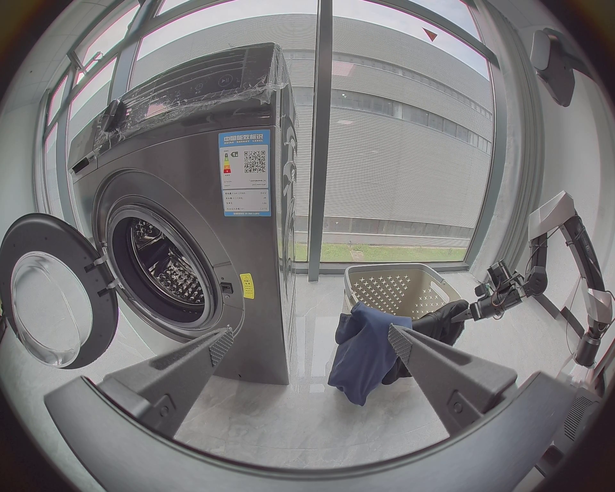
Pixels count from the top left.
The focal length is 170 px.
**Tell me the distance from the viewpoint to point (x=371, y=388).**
That's 372 millimeters.

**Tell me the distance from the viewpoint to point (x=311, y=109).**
That's 695 millimeters.

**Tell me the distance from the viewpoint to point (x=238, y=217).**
That's 216 millimeters.

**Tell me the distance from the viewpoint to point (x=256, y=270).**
That's 253 millimeters.

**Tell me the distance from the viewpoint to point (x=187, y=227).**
That's 231 millimeters.

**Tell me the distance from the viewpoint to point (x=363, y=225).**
That's 1060 millimeters.

